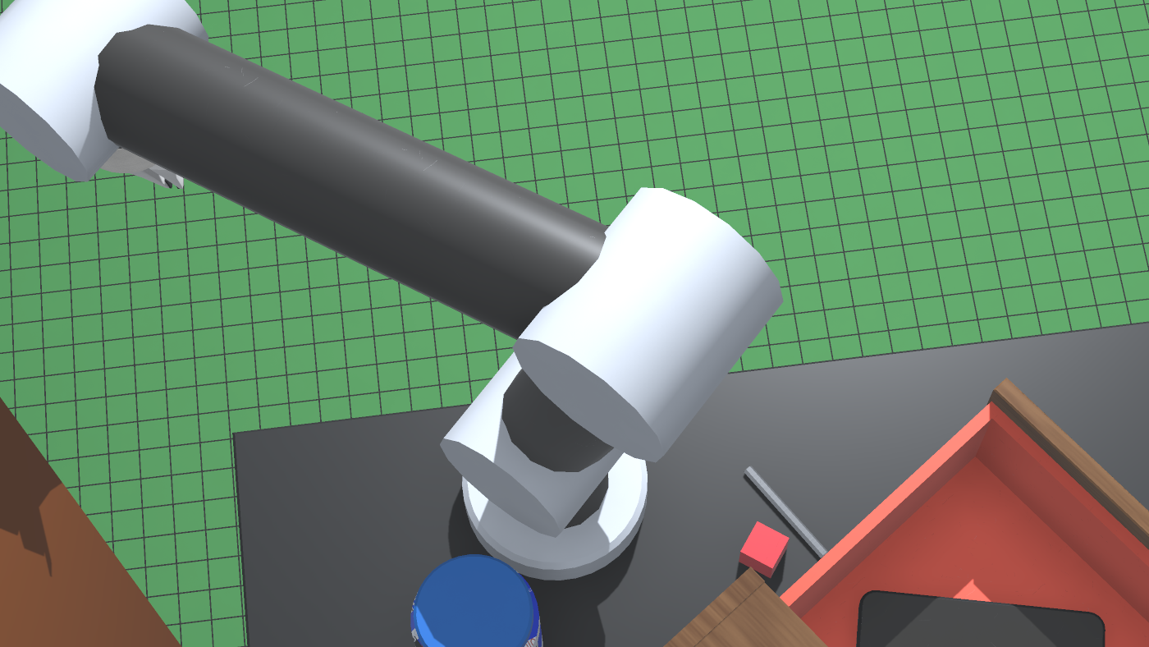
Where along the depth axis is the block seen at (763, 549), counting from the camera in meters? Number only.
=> 1.6
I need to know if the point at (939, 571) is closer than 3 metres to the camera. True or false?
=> True.
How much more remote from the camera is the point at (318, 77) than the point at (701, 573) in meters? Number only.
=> 1.1
